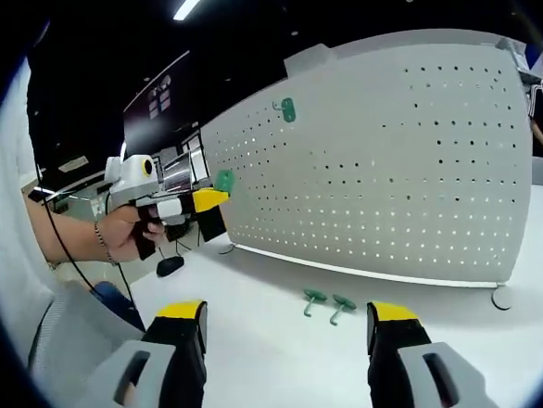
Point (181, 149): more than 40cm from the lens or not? yes
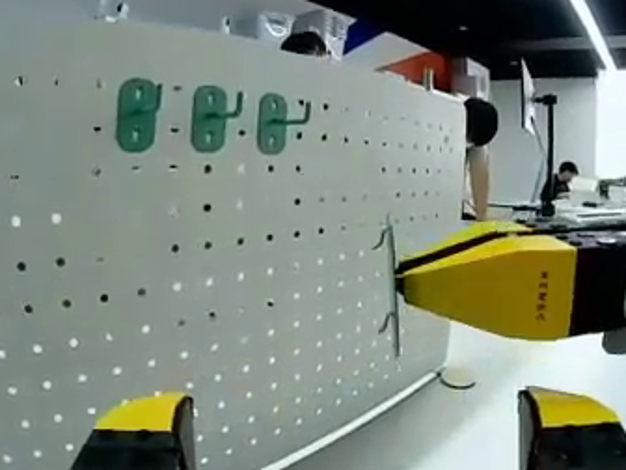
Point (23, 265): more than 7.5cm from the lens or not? yes
